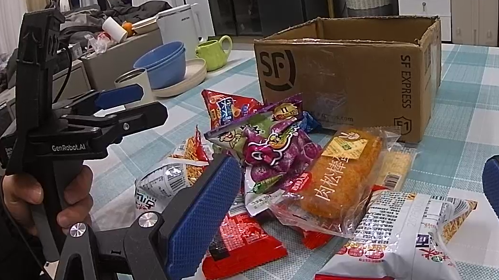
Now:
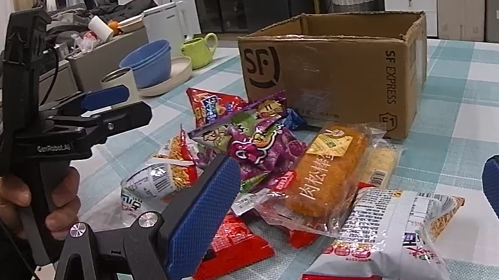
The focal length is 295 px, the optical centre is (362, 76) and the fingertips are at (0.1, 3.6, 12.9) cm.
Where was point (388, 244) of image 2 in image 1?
[401, 245]
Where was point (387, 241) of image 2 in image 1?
[400, 243]
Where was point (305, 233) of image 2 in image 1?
[319, 234]
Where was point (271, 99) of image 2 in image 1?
[287, 102]
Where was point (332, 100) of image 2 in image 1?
[347, 104]
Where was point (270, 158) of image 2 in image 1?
[285, 159]
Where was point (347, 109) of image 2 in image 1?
[362, 113]
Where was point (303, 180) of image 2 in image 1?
[319, 182]
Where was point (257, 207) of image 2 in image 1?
[272, 208]
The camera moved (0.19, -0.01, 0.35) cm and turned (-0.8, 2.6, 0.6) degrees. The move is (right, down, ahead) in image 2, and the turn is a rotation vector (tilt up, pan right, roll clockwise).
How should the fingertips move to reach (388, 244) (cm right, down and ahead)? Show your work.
Same point in image 1: (401, 245)
Lens distortion: too large to triangulate
Estimated depth: about 14.8 cm
Right of the camera: about 1.5 cm
Down from the camera: about 9.6 cm
From the fingertips = (right, down, depth) - fingertips = (1.5, 9.6, 14.8) - (0.1, 3.6, 12.9) = (1.4, 6.0, 1.9) cm
Between the fingers? no
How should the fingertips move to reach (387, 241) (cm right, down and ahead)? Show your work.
Same point in image 1: (400, 243)
Lens distortion: too large to triangulate
Estimated depth: about 14.9 cm
Right of the camera: about 1.4 cm
Down from the camera: about 9.4 cm
From the fingertips = (right, down, depth) - fingertips = (1.4, 9.4, 14.9) - (0.1, 3.6, 12.9) = (1.3, 5.8, 2.0) cm
Between the fingers? no
